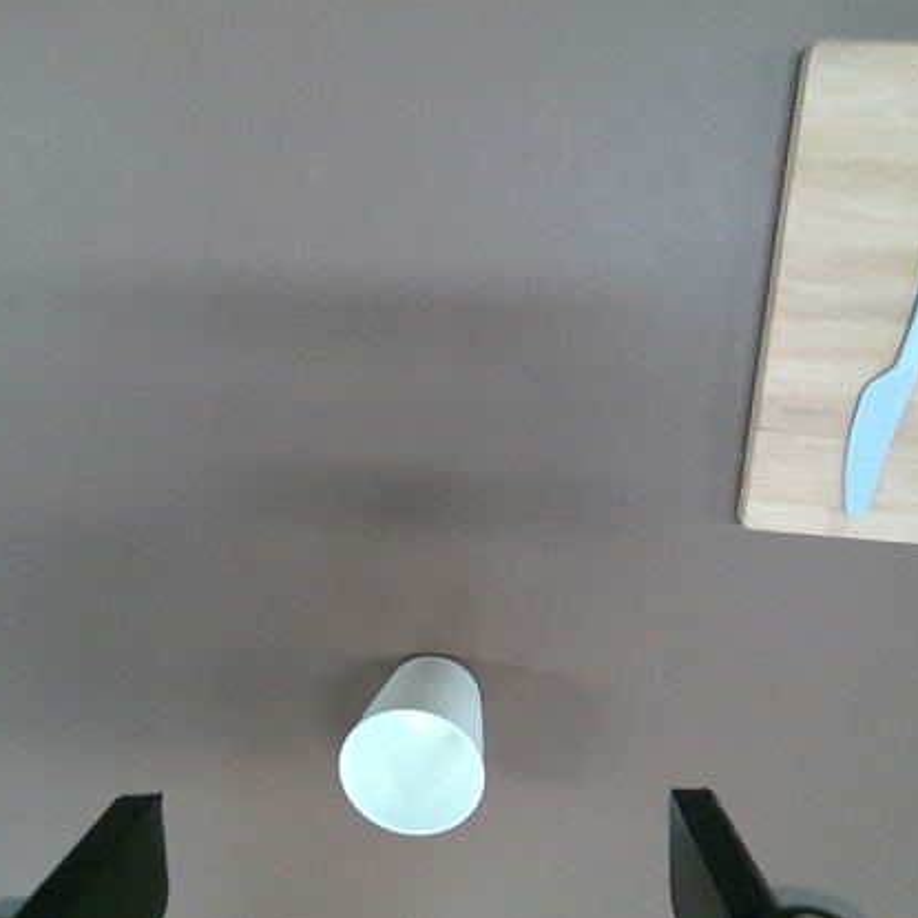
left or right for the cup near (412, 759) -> Left.
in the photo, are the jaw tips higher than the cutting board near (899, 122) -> No.
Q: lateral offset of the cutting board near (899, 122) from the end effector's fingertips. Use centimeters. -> Right by 21.5 centimeters.
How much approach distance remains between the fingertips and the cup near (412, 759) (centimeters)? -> Around 27.5 centimeters.
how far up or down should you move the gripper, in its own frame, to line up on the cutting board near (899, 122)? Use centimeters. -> Up by 20.6 centimeters.
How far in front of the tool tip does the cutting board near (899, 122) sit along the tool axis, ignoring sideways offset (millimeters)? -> Around 262 millimeters.
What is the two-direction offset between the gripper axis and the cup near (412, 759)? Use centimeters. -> Left by 1.9 centimeters, then down by 11.4 centimeters.
